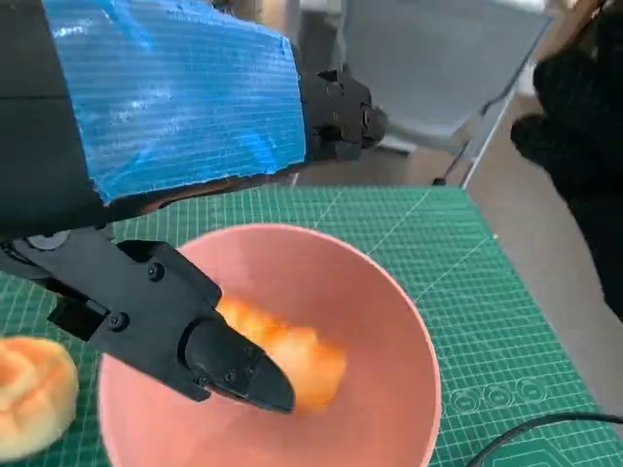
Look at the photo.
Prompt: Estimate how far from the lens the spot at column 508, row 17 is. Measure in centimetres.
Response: About 70.0cm.

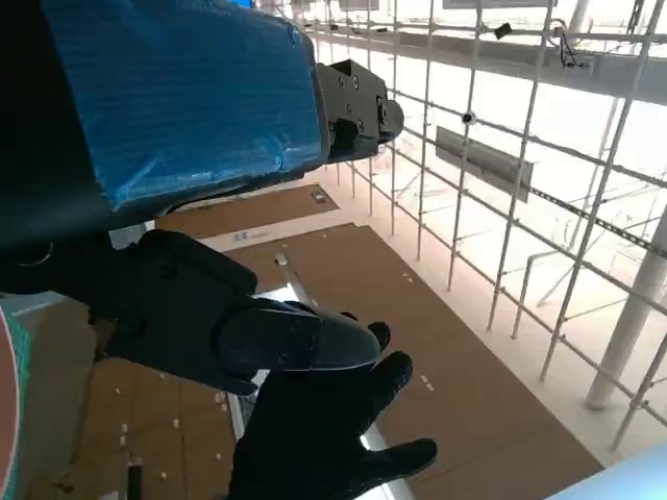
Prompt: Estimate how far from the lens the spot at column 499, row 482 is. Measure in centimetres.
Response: About 189.1cm.

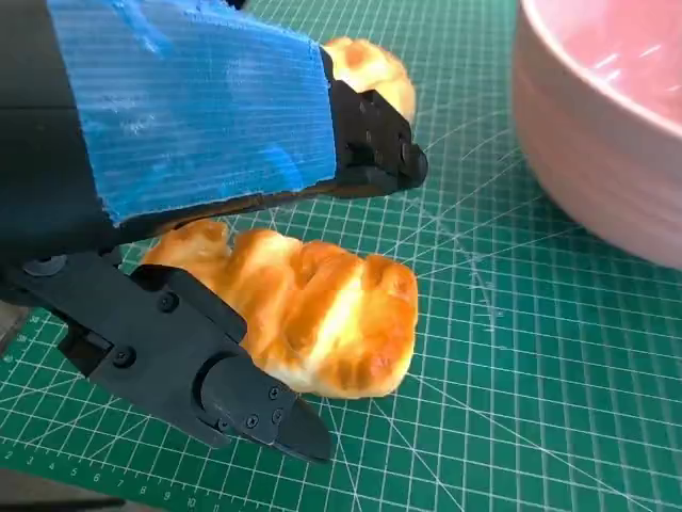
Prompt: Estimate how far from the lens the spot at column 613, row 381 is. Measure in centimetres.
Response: About 16.9cm.

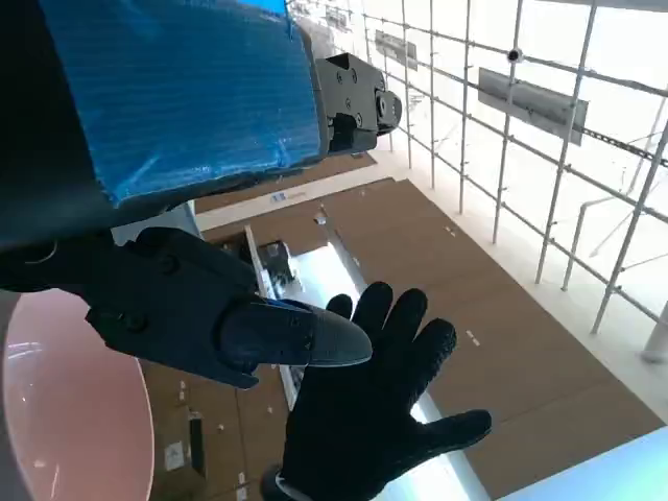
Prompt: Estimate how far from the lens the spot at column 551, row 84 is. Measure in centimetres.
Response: About 269.4cm.

